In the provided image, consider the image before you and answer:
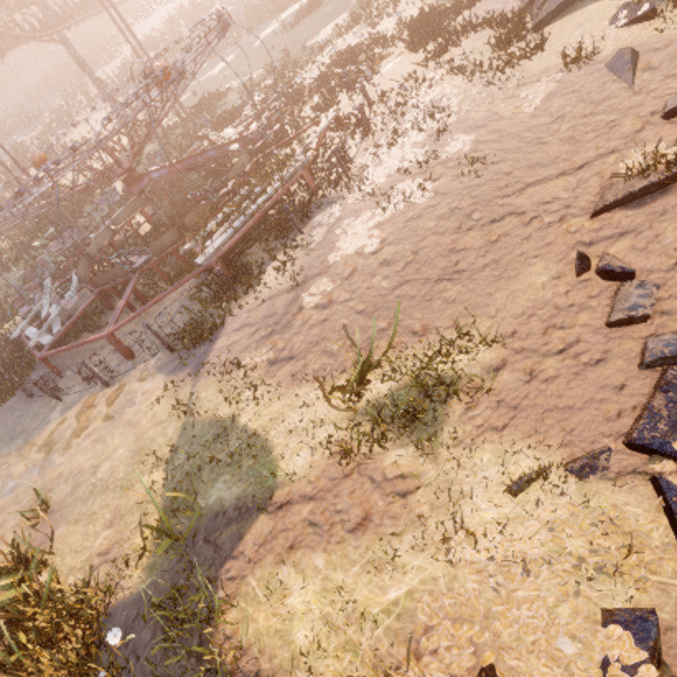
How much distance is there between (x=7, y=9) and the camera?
29.3m

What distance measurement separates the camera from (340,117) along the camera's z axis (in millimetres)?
15221

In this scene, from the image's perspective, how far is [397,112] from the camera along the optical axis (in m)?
14.2

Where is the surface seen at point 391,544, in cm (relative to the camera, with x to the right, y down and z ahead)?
(54, 223, 554)

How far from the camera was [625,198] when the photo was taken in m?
7.90

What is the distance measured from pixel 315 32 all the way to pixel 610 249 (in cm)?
2428

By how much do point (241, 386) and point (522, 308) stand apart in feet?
15.2

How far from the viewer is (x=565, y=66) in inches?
459

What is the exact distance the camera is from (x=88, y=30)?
215 ft

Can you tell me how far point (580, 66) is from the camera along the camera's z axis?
11516mm

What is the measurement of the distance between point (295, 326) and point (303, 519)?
402 cm

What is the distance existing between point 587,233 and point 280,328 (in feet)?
16.3

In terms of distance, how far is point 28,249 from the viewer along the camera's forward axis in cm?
2627

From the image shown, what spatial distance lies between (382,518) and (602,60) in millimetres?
10175

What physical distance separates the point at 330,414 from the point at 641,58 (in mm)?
8645

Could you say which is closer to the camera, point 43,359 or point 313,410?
point 313,410

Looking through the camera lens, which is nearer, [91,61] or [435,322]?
[435,322]

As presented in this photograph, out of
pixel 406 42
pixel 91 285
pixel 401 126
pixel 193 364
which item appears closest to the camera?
pixel 193 364

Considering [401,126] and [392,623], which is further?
[401,126]

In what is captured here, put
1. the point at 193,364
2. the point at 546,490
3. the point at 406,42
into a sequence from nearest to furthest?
the point at 546,490, the point at 193,364, the point at 406,42

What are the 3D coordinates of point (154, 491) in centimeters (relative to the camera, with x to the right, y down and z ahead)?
(-298, 247, 797)

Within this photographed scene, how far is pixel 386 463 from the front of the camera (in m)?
6.46

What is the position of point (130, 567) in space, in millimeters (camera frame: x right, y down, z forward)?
(-3022, 3334, 7062)
